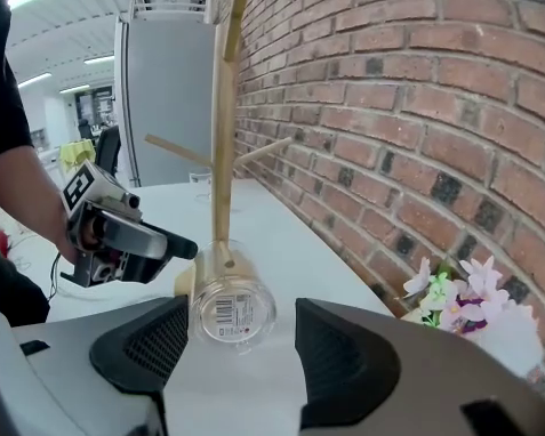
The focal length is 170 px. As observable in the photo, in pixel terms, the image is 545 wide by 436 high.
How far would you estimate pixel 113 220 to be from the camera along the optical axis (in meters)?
0.137

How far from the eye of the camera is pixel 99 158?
575 mm

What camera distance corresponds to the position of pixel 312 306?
83 millimetres

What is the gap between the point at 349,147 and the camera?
358 millimetres

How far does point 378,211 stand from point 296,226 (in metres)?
0.223

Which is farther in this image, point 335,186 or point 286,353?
point 335,186

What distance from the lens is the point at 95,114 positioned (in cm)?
268.1

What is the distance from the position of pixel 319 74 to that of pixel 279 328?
557mm

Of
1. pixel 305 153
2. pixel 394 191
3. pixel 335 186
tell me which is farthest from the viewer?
pixel 305 153

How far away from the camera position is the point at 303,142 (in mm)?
477

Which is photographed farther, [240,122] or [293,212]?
[240,122]

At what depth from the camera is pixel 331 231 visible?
442mm

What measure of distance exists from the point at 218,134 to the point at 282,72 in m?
0.530

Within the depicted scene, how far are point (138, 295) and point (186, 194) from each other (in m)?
0.383

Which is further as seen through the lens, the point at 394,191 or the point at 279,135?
the point at 279,135

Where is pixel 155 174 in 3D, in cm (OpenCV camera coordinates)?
(-63.4, -24.7, 79.9)

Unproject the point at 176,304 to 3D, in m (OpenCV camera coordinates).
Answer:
(-0.048, 0.046, 0.075)

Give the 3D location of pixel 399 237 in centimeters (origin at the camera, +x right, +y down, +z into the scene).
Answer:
(23.7, 3.7, 29.6)

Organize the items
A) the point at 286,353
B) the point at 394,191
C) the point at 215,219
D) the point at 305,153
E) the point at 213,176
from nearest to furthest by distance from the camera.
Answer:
the point at 213,176 < the point at 215,219 < the point at 286,353 < the point at 394,191 < the point at 305,153

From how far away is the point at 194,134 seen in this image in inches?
32.06

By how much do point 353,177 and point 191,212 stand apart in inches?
16.68

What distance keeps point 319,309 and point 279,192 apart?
1.853ft

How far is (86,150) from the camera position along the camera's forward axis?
6.175 ft
